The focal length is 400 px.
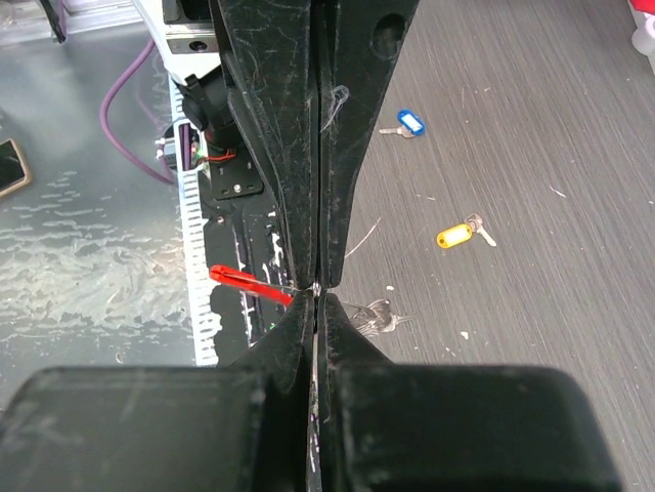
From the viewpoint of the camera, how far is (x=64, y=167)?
575 millimetres

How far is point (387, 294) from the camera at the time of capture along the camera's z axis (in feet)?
1.667

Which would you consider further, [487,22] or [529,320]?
[487,22]

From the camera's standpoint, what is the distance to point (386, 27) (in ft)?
0.293

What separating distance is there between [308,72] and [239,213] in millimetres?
465

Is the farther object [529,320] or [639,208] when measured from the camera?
[639,208]

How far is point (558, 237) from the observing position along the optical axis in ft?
1.722

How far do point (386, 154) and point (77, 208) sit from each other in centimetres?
43.9

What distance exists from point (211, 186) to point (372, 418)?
1.824 ft

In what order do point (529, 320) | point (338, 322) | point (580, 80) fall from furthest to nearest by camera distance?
point (580, 80) → point (529, 320) → point (338, 322)

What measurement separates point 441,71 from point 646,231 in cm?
36.0

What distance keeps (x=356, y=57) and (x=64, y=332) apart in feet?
1.797

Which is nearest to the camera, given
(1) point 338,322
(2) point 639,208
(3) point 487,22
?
(1) point 338,322

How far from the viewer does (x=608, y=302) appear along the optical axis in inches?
19.56

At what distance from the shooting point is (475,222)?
533 millimetres

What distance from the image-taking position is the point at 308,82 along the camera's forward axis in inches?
3.71

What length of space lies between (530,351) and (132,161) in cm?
58.8

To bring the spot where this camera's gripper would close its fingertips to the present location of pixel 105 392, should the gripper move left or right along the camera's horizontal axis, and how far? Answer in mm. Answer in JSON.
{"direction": "left", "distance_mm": 16}

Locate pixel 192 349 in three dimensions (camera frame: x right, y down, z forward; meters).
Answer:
(-0.158, 0.121, 0.492)

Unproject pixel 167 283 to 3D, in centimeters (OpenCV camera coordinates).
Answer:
(-20.0, 4.2, 51.8)

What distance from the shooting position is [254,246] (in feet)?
1.745

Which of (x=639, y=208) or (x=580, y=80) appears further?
(x=580, y=80)

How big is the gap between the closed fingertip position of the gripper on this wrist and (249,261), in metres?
0.387

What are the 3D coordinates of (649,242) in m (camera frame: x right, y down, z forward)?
(0.427, -0.011, 0.519)

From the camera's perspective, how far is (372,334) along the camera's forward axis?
0.493m

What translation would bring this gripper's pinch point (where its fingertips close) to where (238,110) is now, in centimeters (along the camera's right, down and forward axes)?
(-2.8, -6.8, -0.6)

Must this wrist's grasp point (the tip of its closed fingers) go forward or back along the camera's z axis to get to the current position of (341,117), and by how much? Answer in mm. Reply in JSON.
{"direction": "back", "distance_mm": 49}
